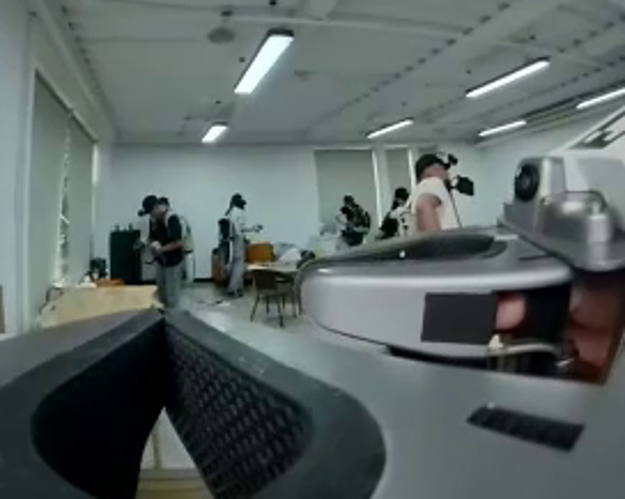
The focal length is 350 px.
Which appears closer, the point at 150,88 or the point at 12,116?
the point at 12,116

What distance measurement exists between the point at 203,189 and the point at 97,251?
168.4 cm

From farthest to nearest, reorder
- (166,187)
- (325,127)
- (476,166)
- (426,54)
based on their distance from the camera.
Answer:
(476,166)
(325,127)
(166,187)
(426,54)

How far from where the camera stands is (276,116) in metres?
4.728

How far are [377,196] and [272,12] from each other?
3637 mm

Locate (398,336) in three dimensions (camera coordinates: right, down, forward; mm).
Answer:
(32, 32, 140)

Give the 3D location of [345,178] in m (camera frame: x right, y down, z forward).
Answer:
(0.515, -1.025, 5.361)

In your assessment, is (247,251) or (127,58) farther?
(247,251)

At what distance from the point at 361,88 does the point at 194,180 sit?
2484 mm

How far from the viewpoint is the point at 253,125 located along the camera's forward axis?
4.925 m

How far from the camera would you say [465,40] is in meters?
3.224

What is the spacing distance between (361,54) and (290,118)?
1877 millimetres

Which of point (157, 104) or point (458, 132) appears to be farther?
point (458, 132)

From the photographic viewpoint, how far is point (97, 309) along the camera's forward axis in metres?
2.001

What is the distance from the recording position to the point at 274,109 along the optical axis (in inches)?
174.44

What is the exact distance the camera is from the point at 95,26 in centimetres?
189.0

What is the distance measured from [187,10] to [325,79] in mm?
2077

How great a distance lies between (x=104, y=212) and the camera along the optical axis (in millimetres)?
3977

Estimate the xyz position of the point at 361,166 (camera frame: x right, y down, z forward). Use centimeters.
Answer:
(77.5, -120.6, 545.5)

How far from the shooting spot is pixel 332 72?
3.630 metres

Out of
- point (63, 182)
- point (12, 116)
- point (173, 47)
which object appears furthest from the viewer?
point (63, 182)

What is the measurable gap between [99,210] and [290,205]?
8.695 feet

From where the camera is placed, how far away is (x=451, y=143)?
18.334 feet
